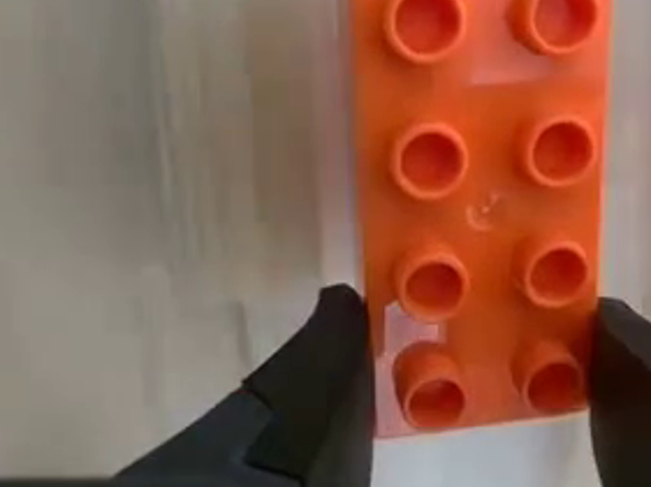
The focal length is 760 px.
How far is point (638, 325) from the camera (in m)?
0.093
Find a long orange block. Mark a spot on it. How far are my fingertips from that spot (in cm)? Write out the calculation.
Where the fingertips would meet: pixel (486, 328), depth ≈ 10.9 cm
Long orange block: pixel (480, 22), depth ≈ 8.8 cm
Ahead = object depth - fingertip depth = 8.8 - 10.9 = -2.1 cm
Right of the fingertips ≈ -0.3 cm
Down from the fingertips ≈ -3.9 cm
Straight-line distance = √(ahead² + right² + down²) = √((-2.1)² + (-0.3)² + (-3.9)²) = 4.4 cm
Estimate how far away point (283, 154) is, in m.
0.136
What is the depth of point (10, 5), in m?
0.123
